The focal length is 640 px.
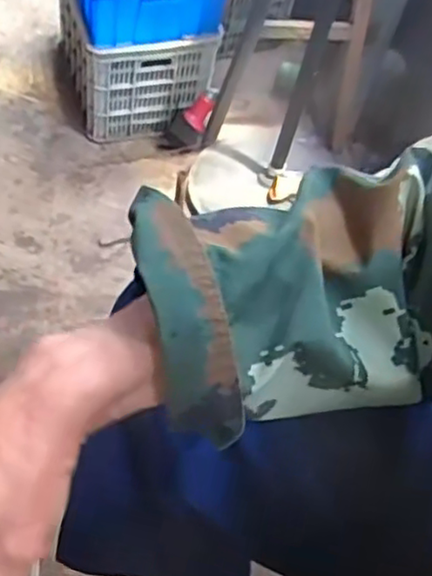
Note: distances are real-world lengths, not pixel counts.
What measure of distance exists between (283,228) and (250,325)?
4.9cm

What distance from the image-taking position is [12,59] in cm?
229.7

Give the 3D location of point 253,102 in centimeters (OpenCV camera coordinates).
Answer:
(9.5, -57.1, 224.5)

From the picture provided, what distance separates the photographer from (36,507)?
0.264 metres

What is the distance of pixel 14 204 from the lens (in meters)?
1.834

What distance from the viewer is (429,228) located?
33.0 cm

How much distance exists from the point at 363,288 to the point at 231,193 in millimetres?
1578

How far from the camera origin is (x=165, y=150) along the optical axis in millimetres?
2074

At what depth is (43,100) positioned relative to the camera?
2179 mm

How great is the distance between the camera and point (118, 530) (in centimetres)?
56.3

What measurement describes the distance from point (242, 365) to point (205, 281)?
0.044 m

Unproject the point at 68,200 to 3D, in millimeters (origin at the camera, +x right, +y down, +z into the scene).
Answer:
(-429, -241, 1852)

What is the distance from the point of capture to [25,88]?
2222 millimetres

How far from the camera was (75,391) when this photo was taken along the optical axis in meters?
0.275

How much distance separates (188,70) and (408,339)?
1771mm

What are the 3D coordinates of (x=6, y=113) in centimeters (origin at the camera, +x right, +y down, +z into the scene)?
(-68.1, -54.9, 209.5)

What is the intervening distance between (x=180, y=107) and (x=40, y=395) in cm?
189.1
